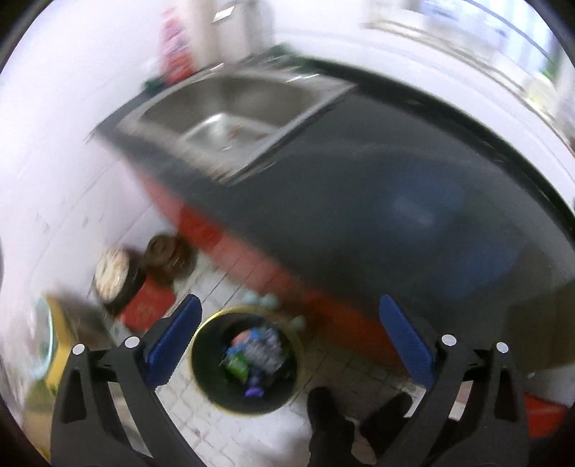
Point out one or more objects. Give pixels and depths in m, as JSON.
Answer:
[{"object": "red box", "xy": [148, 304], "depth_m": 0.768}, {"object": "steel sink", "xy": [230, 119], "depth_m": 0.630}, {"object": "dark countertop", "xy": [359, 201], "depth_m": 0.252}, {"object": "brown jar", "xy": [165, 255], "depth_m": 0.848}]

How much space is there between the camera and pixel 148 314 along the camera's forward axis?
0.78m

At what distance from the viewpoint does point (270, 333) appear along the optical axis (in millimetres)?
570

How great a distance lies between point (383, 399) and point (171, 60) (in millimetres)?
1510

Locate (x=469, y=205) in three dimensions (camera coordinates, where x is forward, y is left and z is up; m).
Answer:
(0.249, -0.276, 0.042)

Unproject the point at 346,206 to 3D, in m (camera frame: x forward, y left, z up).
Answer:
(0.248, -0.067, 0.031)

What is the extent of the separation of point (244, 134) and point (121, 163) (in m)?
0.51

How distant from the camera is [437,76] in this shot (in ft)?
1.07

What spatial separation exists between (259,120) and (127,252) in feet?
2.46

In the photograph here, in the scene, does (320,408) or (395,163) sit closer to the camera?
(395,163)

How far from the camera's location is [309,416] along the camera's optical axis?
2.069ft

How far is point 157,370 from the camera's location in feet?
0.20

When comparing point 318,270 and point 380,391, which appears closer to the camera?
point 318,270

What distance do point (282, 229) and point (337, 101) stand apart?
32.7 cm

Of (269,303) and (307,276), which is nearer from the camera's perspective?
(307,276)

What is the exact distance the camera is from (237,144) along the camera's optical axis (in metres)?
0.60

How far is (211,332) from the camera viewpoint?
17.84 inches

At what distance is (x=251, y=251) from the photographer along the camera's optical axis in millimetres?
233
